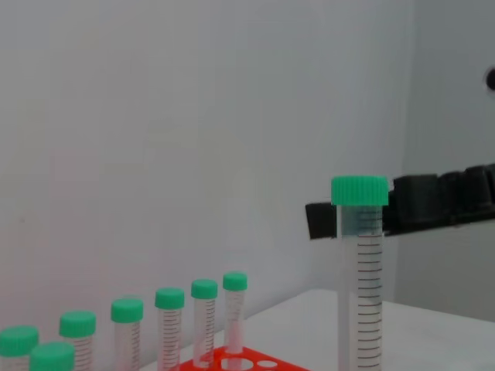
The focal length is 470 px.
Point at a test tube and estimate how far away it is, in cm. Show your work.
Location: (128, 311)
Opposite edges: (114, 334), (139, 334)
Size in the image = 139 - 114 = 25 px
Real size ≈ 1.6 cm
Distance from the camera = focal length · real size / size in the image = 470 · 1.6 / 25 = 30.1 cm
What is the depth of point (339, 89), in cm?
78.0
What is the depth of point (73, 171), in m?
0.40
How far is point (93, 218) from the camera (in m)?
0.41
